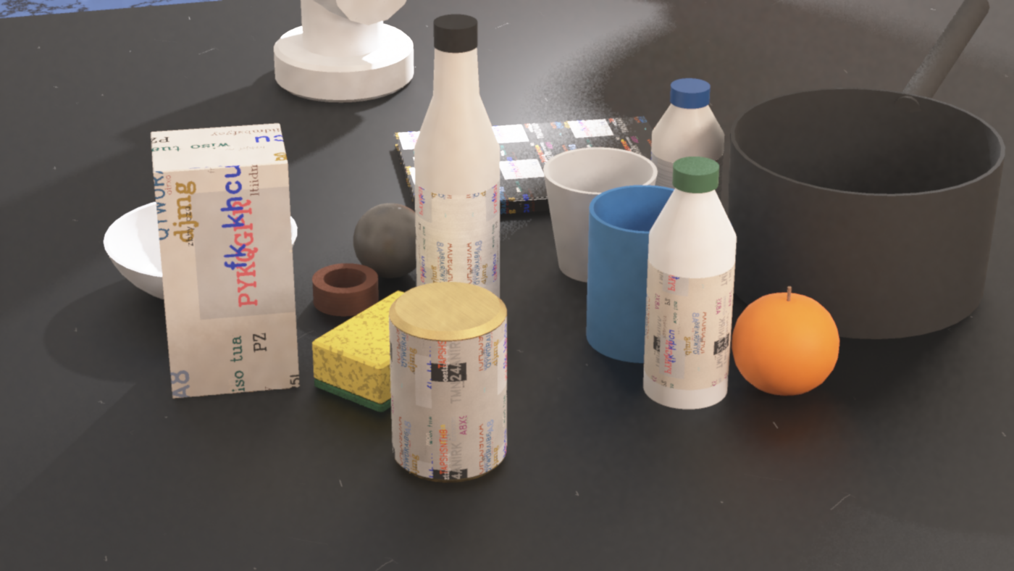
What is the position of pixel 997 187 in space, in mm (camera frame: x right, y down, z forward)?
(355, -71, 1467)

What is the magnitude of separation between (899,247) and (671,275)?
194 millimetres

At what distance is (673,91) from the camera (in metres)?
1.537

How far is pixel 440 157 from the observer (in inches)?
54.97

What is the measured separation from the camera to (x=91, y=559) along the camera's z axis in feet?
3.997

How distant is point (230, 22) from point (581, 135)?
1.525 ft

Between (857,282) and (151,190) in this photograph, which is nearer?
(857,282)

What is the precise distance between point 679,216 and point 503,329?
0.148 metres

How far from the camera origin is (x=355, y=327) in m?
1.400

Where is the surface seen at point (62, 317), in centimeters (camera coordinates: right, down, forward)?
(-32.6, 2.4, 148.8)

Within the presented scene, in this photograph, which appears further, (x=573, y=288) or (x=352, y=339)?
(x=573, y=288)

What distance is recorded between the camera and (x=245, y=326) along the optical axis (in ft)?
4.493

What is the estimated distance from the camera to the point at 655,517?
1260 millimetres

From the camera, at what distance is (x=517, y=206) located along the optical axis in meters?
1.645

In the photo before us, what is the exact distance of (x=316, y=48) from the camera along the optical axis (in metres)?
1.864

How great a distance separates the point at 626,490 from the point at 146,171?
24.42 inches

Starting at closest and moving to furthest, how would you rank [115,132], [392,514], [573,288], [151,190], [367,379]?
[392,514] < [367,379] < [573,288] < [151,190] < [115,132]

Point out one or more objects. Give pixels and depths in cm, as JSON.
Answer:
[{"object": "box", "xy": [226, 259], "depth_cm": 134.4}]
